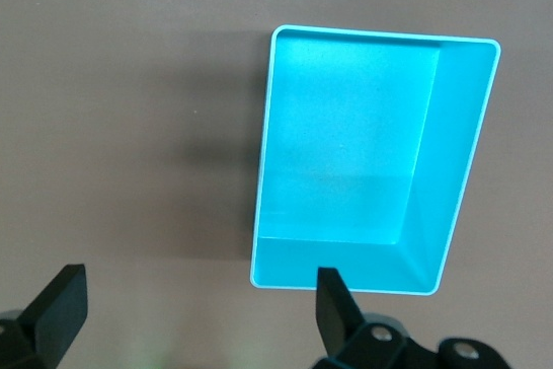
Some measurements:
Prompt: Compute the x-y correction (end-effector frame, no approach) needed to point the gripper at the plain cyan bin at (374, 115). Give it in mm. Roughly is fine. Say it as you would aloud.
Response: two hundred seven millimetres to the right and forty-three millimetres up

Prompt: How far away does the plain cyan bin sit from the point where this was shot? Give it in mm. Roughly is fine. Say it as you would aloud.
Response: five hundred twenty-nine millimetres

